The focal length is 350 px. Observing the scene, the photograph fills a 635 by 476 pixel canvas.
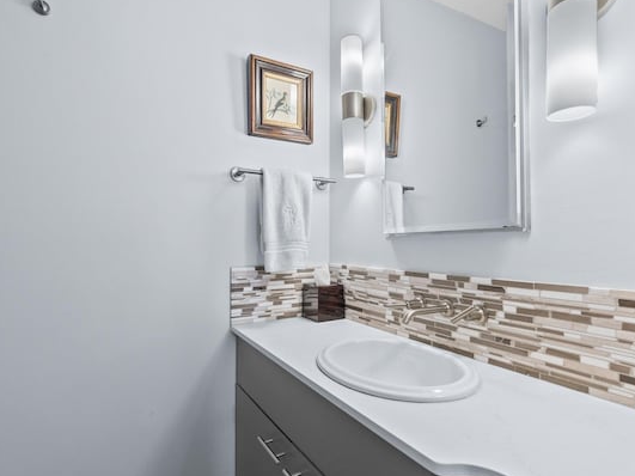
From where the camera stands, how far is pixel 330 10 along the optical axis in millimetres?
1647

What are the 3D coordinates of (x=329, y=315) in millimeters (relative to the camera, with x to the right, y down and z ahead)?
(50, 325, 1475)

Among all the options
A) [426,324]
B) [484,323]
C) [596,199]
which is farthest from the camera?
[426,324]

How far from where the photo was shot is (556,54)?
2.51 feet

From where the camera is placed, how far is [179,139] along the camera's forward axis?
129cm

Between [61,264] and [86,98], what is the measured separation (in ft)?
1.77

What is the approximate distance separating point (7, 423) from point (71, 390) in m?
0.17

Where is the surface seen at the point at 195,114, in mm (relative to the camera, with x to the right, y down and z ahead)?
(-457, -463, 1317)

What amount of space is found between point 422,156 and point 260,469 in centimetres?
116

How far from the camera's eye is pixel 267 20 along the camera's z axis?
4.81ft

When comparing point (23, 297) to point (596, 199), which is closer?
point (596, 199)

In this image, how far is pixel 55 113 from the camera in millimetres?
1101

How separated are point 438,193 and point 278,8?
1063 millimetres

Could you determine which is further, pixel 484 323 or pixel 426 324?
pixel 426 324

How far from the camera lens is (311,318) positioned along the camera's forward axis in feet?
4.86

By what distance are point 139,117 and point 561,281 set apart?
1.36 m

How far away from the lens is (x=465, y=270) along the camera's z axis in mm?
1031

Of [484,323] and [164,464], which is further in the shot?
[164,464]

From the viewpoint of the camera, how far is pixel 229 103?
138 cm

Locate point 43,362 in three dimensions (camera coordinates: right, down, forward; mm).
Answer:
(-843, 385, 1085)

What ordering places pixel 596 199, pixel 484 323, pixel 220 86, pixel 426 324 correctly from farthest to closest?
pixel 220 86, pixel 426 324, pixel 484 323, pixel 596 199

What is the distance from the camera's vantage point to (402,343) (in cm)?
110

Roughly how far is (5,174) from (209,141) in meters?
0.62
